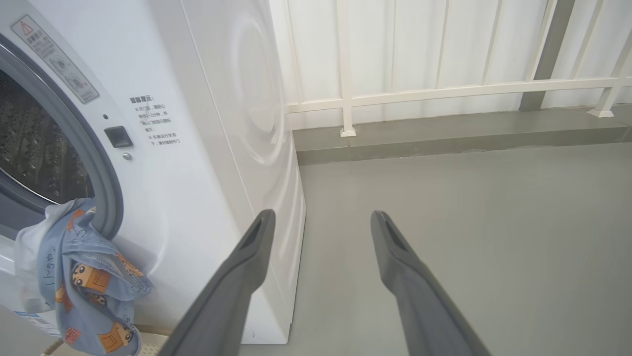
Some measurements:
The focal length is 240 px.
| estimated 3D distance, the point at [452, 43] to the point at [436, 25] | 96 millimeters |
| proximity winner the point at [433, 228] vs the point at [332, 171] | the point at [433, 228] |
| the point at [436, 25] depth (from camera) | 898 millimeters |
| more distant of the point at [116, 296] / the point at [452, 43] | the point at [452, 43] |
